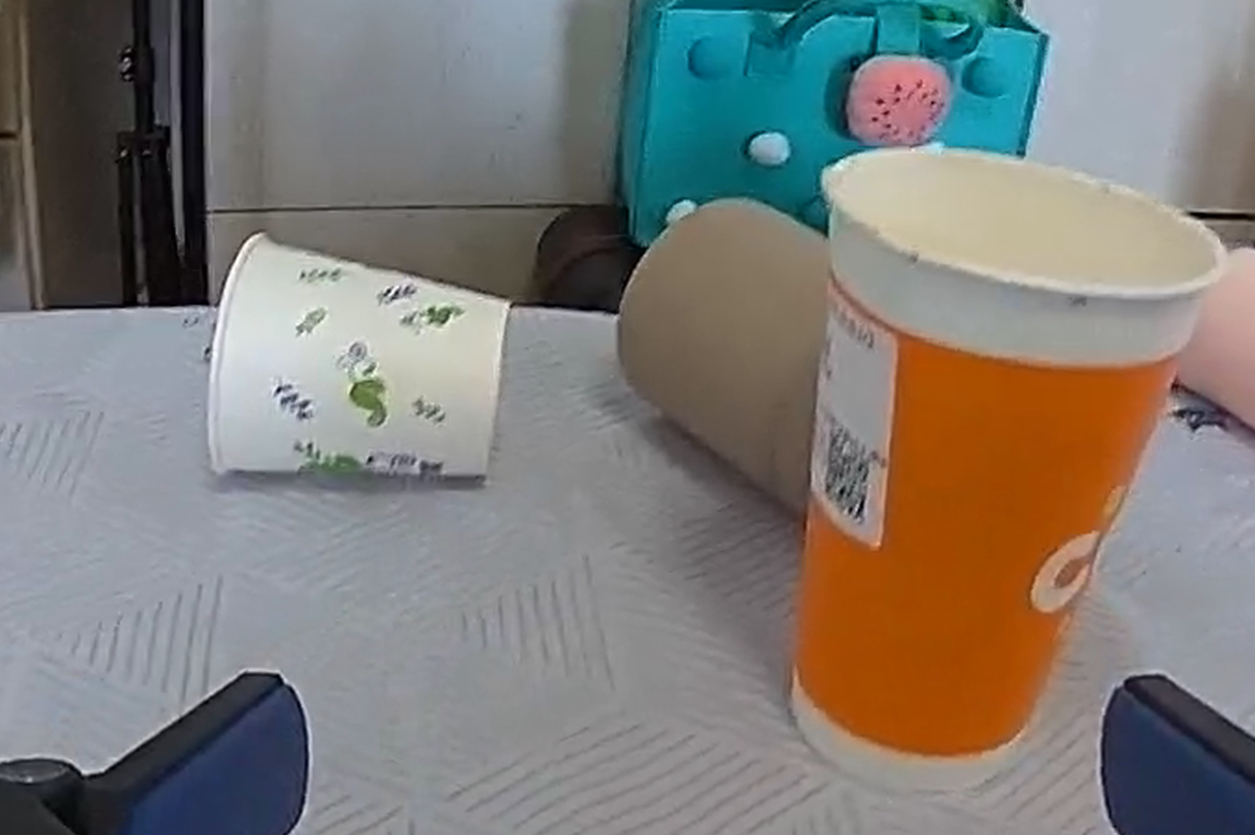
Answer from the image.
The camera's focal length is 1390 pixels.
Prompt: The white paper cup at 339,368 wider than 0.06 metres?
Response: Yes

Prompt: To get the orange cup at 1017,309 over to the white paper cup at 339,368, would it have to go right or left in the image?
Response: Left

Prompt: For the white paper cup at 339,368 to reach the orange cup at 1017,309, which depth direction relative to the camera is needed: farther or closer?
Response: Closer

